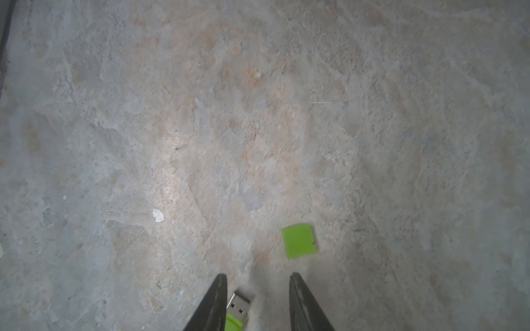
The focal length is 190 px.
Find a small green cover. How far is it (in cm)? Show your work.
Location: (299, 240)
Edge pixels: (284, 243), (313, 237)
Apparent size = √((313 - 284)² + (243 - 237)²) = 30 px
Real size ≈ 2.0 cm
Depth = focal length · real size / apparent size = 190 · 2.0 / 30 = 12.7 cm
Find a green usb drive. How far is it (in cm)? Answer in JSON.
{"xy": [238, 305], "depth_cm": 12.1}
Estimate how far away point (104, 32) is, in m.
0.141
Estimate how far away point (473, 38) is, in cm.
13.6
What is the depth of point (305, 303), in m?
0.072
